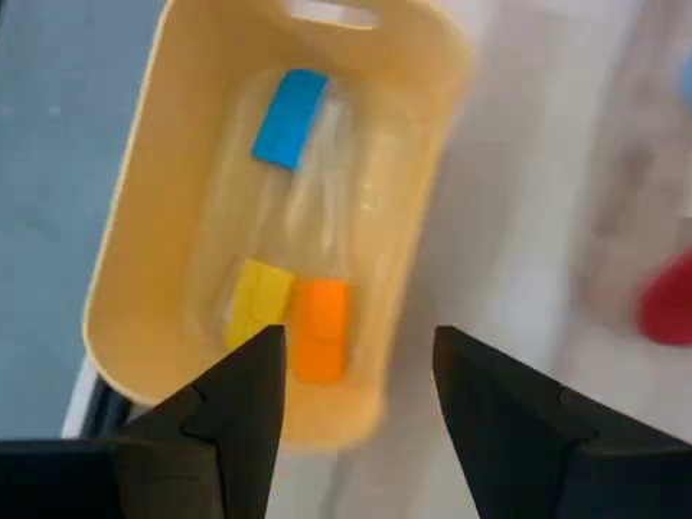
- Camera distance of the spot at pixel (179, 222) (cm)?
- 26.2 centimeters
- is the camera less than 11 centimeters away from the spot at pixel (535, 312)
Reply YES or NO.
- NO
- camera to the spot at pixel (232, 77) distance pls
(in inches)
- 10.6 inches
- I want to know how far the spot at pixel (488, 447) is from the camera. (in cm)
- 8.1 centimeters
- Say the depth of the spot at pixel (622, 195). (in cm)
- 27.1 centimeters
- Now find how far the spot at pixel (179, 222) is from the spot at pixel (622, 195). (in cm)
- 25.1 centimeters
